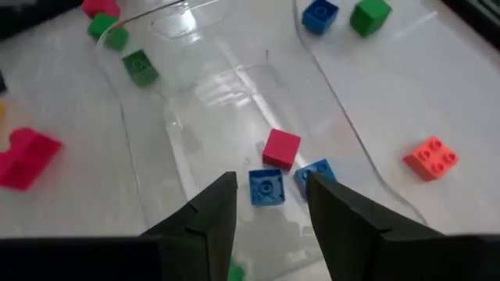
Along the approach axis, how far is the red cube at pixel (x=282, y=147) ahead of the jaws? 12.9 cm.
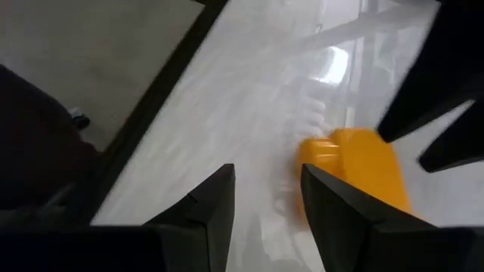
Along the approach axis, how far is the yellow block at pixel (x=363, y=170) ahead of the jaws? 2.9 cm.
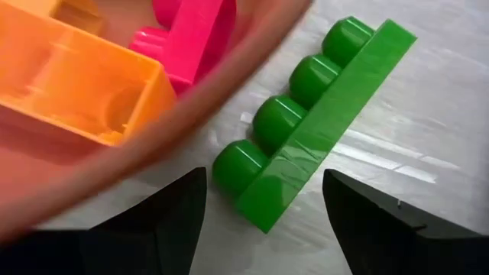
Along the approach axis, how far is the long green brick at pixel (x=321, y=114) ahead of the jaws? 2.6 cm.
